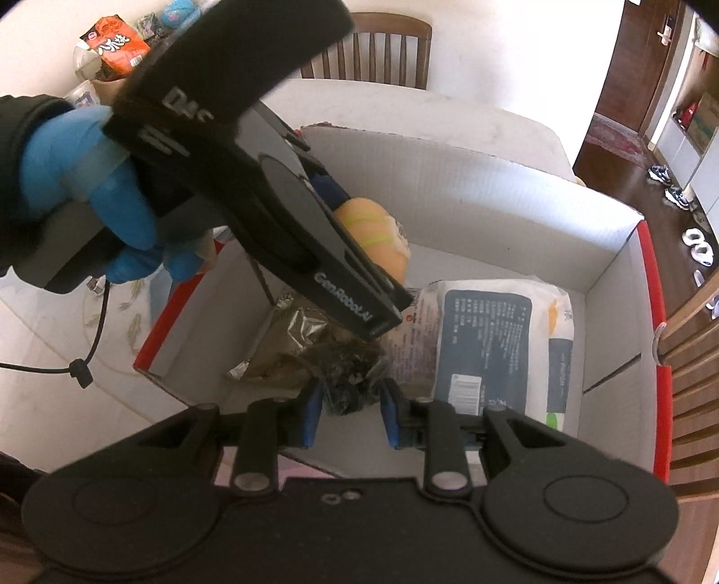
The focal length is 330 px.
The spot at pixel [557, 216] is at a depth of 214 mm.
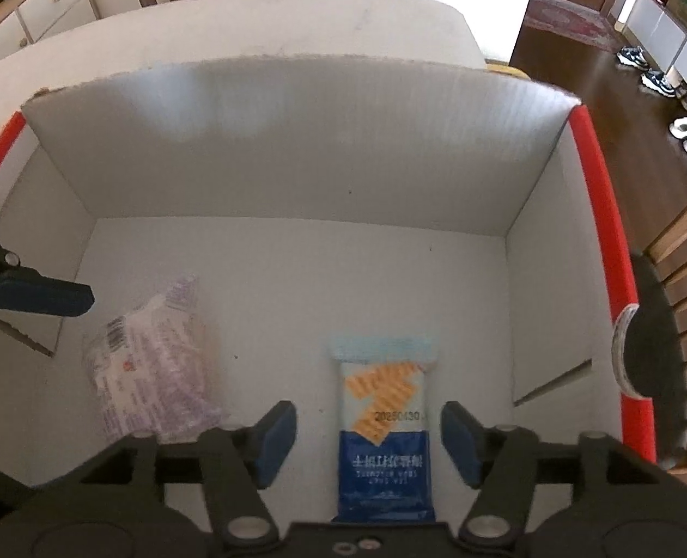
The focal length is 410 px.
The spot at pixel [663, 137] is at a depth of 1368 mm.
